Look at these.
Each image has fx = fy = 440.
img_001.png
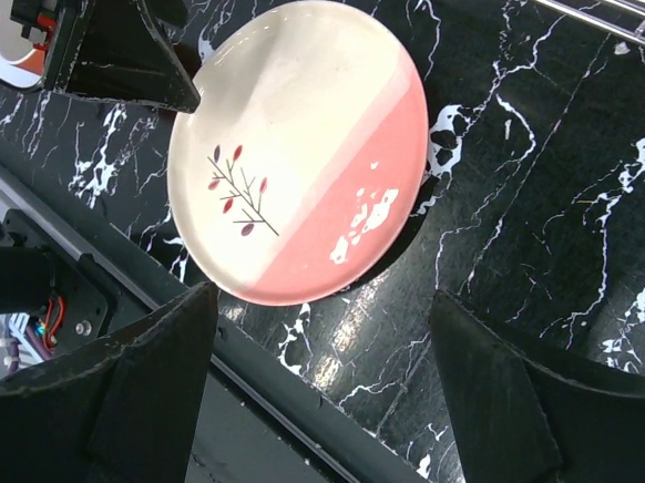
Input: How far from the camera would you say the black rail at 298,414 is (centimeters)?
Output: 30.1
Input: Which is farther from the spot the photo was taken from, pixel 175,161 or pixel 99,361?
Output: pixel 175,161
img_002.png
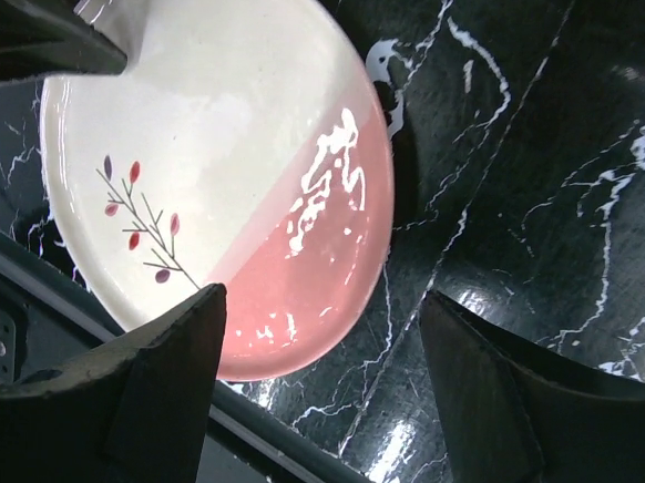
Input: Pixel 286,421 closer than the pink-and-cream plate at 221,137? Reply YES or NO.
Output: NO
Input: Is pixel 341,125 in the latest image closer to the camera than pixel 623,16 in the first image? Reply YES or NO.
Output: YES
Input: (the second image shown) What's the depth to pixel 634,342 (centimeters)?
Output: 16.0
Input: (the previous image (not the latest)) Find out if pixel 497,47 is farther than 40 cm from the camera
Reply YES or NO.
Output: NO
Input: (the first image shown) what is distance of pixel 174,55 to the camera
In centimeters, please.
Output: 24.4
